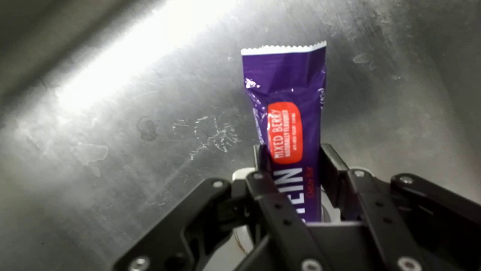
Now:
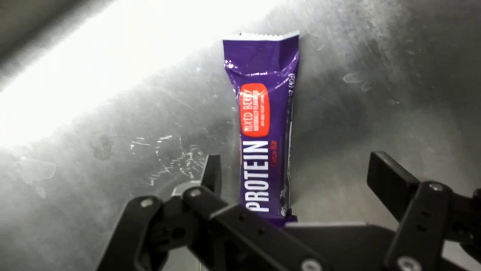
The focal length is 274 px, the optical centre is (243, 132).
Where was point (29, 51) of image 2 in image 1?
[82, 51]
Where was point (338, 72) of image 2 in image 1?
[348, 54]
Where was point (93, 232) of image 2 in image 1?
[142, 202]
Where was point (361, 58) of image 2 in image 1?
[368, 42]
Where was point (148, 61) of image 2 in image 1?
[185, 54]
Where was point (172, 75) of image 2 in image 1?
[207, 65]
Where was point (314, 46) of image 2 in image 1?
[328, 33]
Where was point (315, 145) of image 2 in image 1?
[330, 118]
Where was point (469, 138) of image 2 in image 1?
[459, 104]
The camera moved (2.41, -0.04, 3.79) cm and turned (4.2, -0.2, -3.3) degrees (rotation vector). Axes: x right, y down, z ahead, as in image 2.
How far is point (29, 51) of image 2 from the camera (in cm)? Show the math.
Match in image 1: (82, 51)
Lens distortion: small
With the camera's turn undone = (82, 51) rotated by (-4.2, 0.2, 3.3) degrees = (91, 64)
Parallax in x = 91 - 29 = 62 px
Pixels from centre = 91 - 243 = -152 px
Depth = (focal length * move right - pixels from centre * move ahead) / parallax = (274 * 2.41 - (-152) * 3.79) / 62 = (660.34 - (-576.08)) / 62 = 1236.42 / 62 = 19.9 cm
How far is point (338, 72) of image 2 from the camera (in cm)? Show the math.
Match in image 1: (348, 54)
Lens distortion: small
With the camera's turn undone = (348, 54) rotated by (-4.2, 0.2, 3.3) degrees = (351, 81)
Parallax in x = 351 - 338 = 13 px
Pixels from centre = 351 - 243 = 108 px
Depth = (focal length * move right - pixels from centre * move ahead) / parallax = (274 * 2.41 - 108 * 3.79) / 13 = (660.34 - 409.32) / 13 = 251.02 / 13 = 19.3 cm
